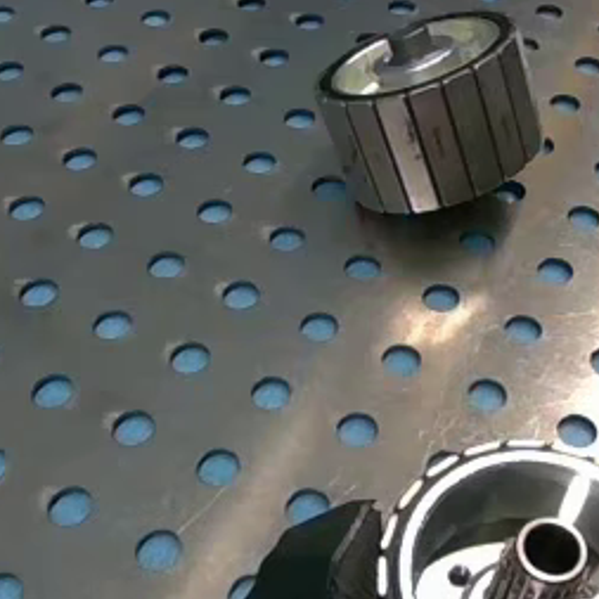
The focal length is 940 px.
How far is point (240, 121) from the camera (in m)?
0.187
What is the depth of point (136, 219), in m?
0.170
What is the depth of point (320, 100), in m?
0.159
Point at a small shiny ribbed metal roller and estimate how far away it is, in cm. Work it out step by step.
Pixel: (427, 105)
Edge pixels: (338, 151), (526, 79)
Size in pixels = sqrt((526 - 338)^2 + (151 - 79)^2) = 201 px
True size ≈ 3.4 cm
Depth = focal length * true size / size in pixels = 940 * 3.4 / 201 = 15.9 cm
